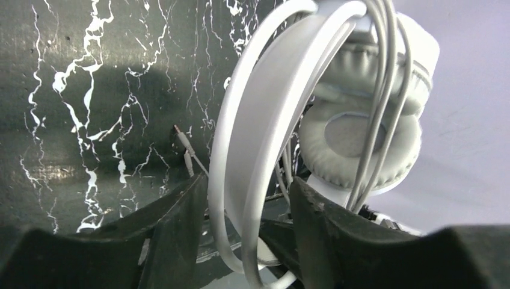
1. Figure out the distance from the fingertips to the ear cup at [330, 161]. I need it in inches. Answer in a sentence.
Right now, the ear cup at [330, 161] is 4.0 inches from the gripper tips.
